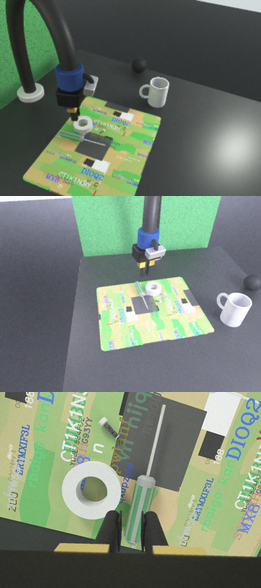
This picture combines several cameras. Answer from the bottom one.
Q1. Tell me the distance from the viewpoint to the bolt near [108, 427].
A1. 17.2 cm.

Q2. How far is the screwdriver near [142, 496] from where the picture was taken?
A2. 17.6 cm.

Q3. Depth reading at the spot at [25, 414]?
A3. 17.3 cm.

